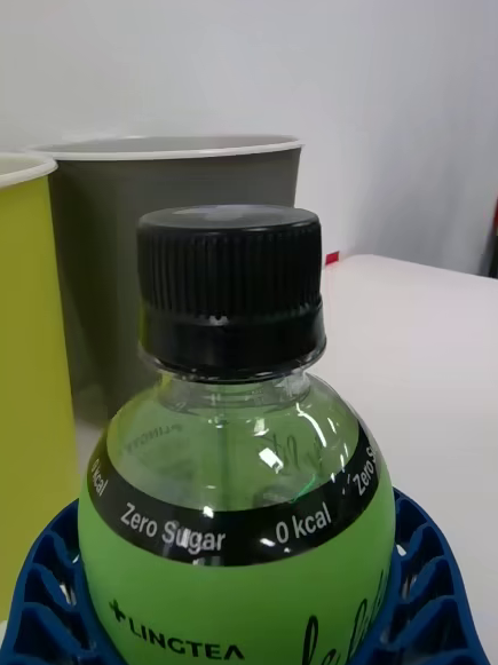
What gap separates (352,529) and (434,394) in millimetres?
378

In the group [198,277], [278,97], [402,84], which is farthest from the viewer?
[402,84]

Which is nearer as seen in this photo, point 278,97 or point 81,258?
point 81,258

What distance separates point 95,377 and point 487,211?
4.322 feet

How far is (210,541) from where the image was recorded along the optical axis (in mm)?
81

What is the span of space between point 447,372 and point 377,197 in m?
0.444

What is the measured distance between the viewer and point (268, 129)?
55.1 cm

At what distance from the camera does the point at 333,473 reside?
91mm

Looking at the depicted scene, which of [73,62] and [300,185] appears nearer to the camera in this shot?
[73,62]

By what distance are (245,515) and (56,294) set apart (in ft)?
0.633

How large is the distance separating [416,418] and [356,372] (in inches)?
3.30

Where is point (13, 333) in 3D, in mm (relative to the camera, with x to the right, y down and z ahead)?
(-105, 0, 199)

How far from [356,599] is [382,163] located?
803 mm

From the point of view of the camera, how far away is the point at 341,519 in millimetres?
88

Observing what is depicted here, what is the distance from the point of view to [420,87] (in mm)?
802

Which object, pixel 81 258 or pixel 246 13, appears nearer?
pixel 81 258

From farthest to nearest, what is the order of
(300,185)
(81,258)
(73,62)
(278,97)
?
(300,185) > (278,97) > (73,62) > (81,258)

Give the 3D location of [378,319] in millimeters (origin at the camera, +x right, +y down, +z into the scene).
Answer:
(165, -16, 575)

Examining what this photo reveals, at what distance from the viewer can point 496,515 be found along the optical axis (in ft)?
1.000

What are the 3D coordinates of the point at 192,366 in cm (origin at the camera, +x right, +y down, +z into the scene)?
(-1.1, 0.6, 8.5)

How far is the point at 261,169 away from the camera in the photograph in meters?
0.288

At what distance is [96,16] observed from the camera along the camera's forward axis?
36.5 cm

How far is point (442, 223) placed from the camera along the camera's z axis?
42.42 inches
